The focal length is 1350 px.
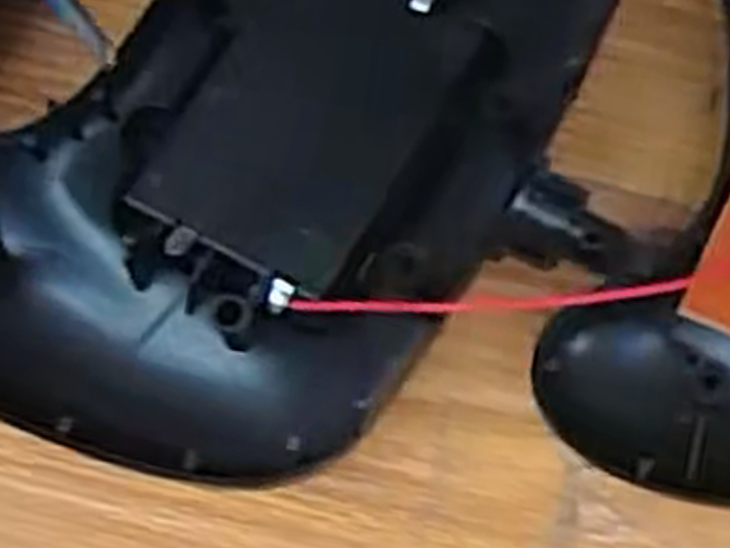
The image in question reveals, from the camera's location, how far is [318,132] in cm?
21.0

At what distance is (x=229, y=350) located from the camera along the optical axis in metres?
0.205

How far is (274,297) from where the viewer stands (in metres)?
0.200

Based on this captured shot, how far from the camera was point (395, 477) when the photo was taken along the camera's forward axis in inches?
7.96

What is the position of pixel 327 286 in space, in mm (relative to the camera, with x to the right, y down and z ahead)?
(-5, 2, 199)

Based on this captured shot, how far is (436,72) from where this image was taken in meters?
0.210

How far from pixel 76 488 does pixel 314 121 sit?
66 mm

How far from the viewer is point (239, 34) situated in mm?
218

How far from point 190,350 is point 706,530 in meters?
0.081

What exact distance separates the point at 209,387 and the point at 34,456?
30 mm

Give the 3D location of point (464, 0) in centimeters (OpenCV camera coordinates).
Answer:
(1.6, -4.3, 21.2)

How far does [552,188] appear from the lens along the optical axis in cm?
19.6

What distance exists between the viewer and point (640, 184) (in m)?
0.215

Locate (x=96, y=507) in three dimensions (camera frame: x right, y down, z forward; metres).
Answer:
(-0.040, 0.035, 0.205)

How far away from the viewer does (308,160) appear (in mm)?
209
